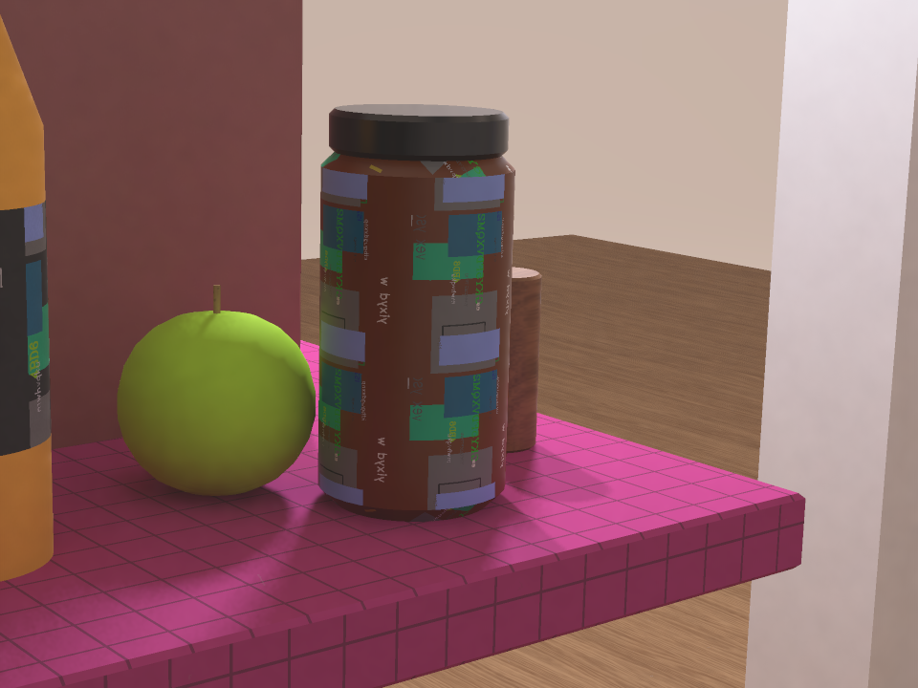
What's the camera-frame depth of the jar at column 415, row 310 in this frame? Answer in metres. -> 0.575
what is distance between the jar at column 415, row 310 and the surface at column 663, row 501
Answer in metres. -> 0.126
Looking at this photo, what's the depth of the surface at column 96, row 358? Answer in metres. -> 0.683
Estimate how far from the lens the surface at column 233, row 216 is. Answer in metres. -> 0.716
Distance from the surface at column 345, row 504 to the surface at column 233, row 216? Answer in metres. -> 0.169
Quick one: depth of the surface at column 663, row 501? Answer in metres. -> 0.628
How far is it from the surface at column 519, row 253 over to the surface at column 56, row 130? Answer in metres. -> 5.905
